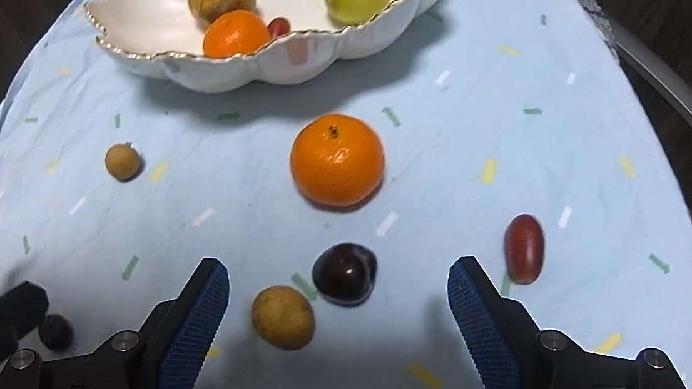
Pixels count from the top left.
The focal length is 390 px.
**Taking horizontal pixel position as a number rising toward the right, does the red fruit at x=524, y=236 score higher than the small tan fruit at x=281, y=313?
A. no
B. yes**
B. yes

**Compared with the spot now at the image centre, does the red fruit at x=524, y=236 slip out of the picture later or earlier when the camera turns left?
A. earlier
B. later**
A. earlier

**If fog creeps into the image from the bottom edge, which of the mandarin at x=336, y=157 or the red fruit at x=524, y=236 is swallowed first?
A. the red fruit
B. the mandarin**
A. the red fruit

